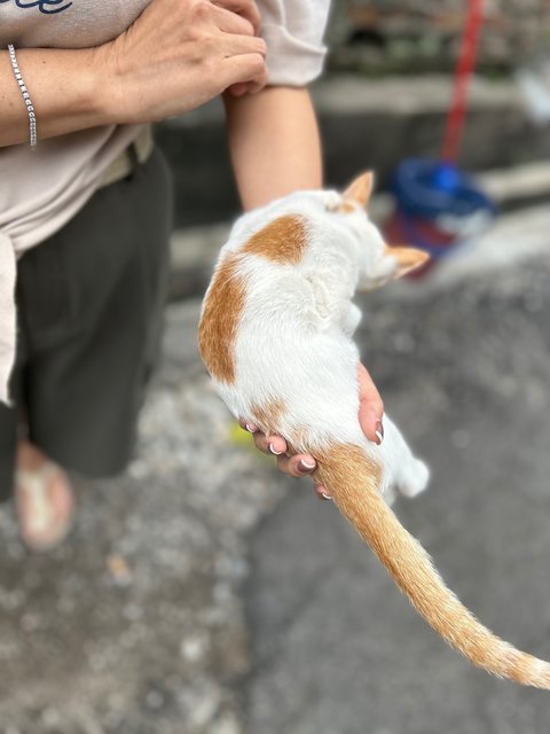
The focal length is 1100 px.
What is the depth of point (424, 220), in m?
2.905
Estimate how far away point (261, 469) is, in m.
2.455
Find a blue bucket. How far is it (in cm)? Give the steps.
Position in the image: (437, 207)
Endpoints: (393, 193), (489, 223)
Apparent size = √((489 - 393)² + (223 - 193)²) = 101 px
Physical size ≈ 27.0 cm
Depth = focal length × physical size / apparent size = 1100 × 27.0 / 101 = 294.1 cm
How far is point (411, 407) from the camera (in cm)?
268.7
